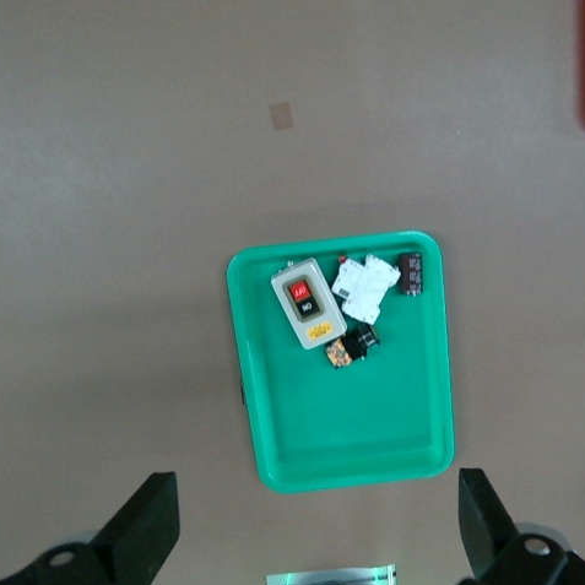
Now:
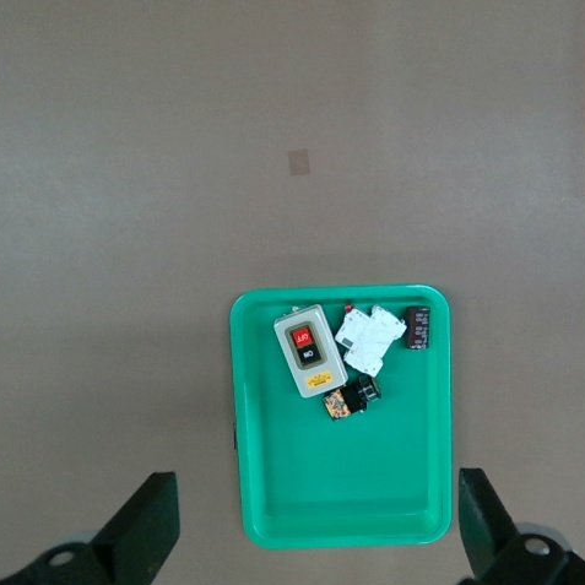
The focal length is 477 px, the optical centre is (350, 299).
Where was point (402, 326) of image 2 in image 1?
[396, 273]
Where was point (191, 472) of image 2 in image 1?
[203, 431]
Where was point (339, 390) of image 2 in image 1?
[339, 340]
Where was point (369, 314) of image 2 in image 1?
[363, 264]
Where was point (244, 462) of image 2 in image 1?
[254, 415]
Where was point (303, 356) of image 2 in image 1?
[302, 309]
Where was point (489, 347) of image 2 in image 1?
[482, 287]
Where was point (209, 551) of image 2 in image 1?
[227, 500]
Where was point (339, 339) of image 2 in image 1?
[335, 290]
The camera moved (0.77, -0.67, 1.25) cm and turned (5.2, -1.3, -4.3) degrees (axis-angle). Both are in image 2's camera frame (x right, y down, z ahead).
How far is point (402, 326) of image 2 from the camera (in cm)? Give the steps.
In image 1: (396, 273)
Lens distortion: small
Corrected for the turn = (396, 273) rotated by (-5.2, 1.3, 4.3) degrees = (407, 320)
Parallax in y = 320 − 326 = -6 px, too small to triangulate
Depth ≈ 56.8 cm
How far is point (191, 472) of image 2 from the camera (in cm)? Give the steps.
In image 1: (203, 431)
Lens distortion: small
Corrected for the turn = (203, 431) rotated by (-5.2, 1.3, 4.3) degrees = (199, 466)
Parallax in x = 199 − 191 = 8 px, too small to triangulate
Depth ≈ 62.2 cm
